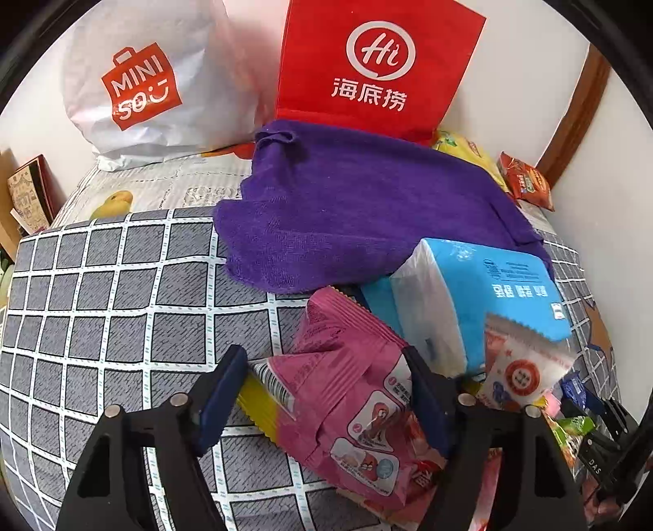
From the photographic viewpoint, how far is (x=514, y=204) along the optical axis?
0.278m

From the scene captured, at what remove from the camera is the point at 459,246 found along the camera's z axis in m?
0.144

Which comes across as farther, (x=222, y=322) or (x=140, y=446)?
(x=222, y=322)

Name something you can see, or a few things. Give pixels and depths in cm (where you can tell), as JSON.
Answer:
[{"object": "purple towel", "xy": [367, 213], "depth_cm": 22.9}, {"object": "white plastic Miniso bag", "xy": [155, 82]}]

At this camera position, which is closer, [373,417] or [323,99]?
[373,417]

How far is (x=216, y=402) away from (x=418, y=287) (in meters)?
0.131

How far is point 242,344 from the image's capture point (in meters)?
0.145

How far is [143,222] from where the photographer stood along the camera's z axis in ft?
0.549

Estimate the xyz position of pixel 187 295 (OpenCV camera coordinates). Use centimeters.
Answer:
(-9.1, 0.7, 15.3)

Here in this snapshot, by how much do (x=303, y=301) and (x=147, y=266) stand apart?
4.82 inches

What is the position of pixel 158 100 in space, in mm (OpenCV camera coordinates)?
(-172, -192, 166)

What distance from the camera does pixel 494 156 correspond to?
0.430 metres

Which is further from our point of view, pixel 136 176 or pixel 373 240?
pixel 136 176

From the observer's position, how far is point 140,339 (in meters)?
0.128

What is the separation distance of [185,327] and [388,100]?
12.87 inches

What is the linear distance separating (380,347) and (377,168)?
0.848 ft

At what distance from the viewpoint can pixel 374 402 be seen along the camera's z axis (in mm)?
81

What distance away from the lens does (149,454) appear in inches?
3.65
